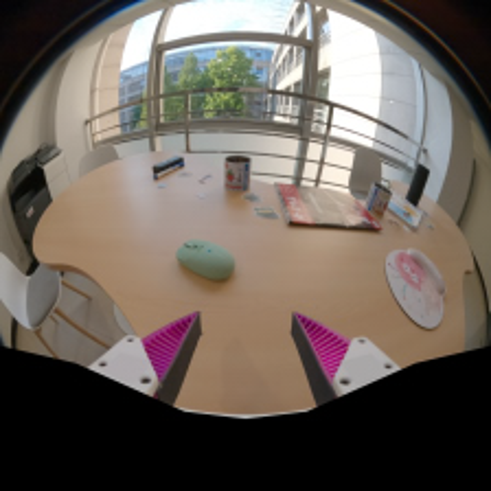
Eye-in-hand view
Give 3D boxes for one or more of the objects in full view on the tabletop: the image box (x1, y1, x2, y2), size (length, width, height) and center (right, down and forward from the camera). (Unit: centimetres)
- green computer mouse: [175, 239, 235, 281]; [9.4, 4.5, 3.4]; [-6.4, 2.5, 29.6] cm

